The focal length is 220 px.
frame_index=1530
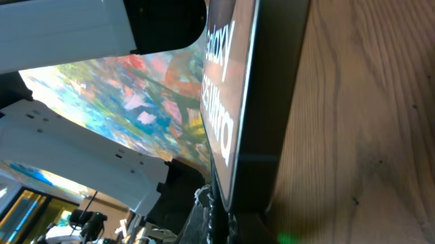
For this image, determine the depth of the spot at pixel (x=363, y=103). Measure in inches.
10.3 inches.

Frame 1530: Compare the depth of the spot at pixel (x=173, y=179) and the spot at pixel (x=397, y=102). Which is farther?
The spot at pixel (x=173, y=179).

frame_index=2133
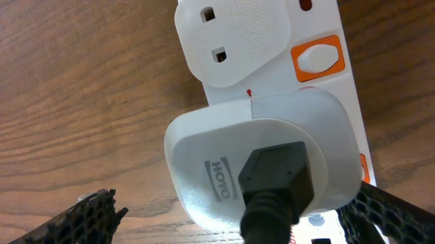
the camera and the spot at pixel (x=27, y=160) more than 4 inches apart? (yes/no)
Yes.

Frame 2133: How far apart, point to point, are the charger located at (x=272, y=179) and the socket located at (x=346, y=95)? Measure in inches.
2.8 inches.

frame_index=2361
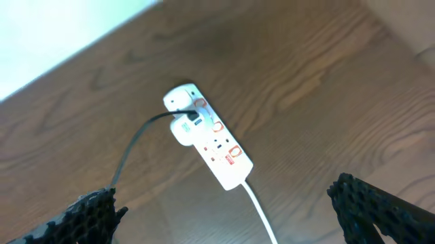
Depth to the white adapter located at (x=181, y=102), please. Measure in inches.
15.9 inches.

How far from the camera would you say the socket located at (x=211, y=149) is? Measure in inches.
15.3 inches.

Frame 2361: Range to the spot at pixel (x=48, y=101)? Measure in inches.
18.0 inches.

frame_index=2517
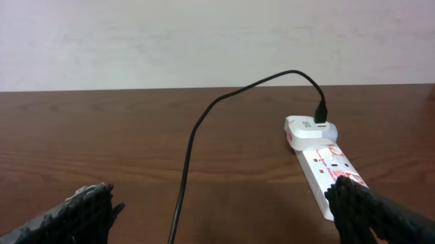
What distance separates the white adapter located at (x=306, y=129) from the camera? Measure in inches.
12.9 inches.

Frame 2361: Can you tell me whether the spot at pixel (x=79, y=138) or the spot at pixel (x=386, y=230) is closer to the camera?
The spot at pixel (x=386, y=230).

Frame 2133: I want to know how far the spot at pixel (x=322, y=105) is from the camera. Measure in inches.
2.7 inches.

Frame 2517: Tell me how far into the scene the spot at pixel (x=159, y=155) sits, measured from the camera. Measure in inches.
14.9 inches.

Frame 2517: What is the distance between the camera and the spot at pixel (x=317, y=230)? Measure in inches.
9.9 inches.

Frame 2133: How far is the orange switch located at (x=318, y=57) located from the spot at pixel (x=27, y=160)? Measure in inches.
9.4 inches.

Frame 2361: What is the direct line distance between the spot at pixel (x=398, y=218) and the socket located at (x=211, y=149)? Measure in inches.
13.1 inches.

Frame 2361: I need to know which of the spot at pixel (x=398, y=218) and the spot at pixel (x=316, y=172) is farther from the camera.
The spot at pixel (x=316, y=172).

